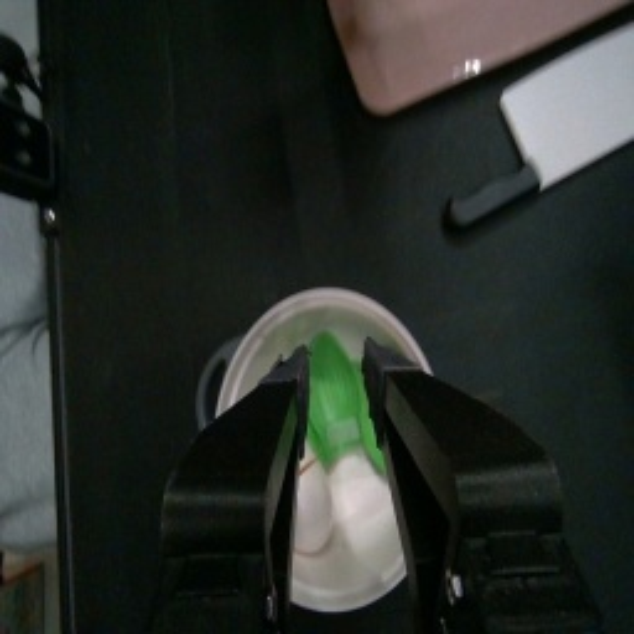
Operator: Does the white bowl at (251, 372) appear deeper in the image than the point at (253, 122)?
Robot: No
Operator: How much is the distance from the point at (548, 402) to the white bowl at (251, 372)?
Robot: 16.8 centimeters
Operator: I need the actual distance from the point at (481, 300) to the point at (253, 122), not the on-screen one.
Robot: 17.9 centimeters
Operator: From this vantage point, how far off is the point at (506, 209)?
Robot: 23.6 centimeters
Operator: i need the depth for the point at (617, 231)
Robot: 22.5 centimeters
